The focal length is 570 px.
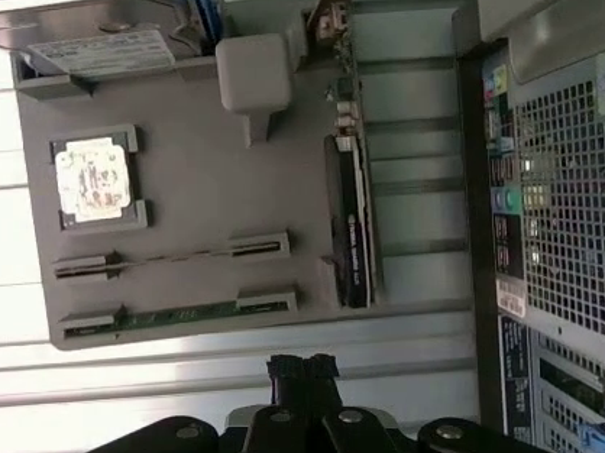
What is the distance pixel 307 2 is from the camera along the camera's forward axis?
1.177 ft

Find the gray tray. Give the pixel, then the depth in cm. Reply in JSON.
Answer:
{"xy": [196, 196], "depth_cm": 35.6}

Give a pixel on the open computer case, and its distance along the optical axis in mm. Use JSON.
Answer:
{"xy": [572, 210], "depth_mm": 273}

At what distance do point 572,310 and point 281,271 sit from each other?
0.16 meters

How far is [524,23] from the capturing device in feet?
0.98

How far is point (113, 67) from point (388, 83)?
0.568 feet

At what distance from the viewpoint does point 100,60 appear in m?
0.29

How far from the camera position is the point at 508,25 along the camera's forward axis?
0.950 ft

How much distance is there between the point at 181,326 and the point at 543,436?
0.763 ft

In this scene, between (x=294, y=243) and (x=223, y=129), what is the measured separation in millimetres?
85

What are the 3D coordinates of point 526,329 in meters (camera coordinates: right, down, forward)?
(0.140, 0.064, 0.370)

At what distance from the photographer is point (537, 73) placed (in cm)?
29.5

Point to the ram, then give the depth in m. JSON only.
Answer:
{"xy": [188, 314], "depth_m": 0.352}

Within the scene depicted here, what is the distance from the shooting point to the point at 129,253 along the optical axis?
0.35m

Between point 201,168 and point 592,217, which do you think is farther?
point 201,168

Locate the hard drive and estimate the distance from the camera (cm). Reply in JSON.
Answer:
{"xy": [87, 29], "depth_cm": 24.4}

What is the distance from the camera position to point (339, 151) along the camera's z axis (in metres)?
0.29

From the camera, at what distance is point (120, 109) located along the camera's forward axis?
350 millimetres

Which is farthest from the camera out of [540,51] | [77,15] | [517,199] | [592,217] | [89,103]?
[89,103]

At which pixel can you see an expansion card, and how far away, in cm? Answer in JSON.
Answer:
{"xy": [348, 217], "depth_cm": 29.3}

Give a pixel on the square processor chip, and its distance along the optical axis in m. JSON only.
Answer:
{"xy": [99, 181], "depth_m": 0.339}

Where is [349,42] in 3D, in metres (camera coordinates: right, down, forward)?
(0.024, -0.094, 0.289)

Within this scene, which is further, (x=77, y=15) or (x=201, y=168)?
(x=201, y=168)
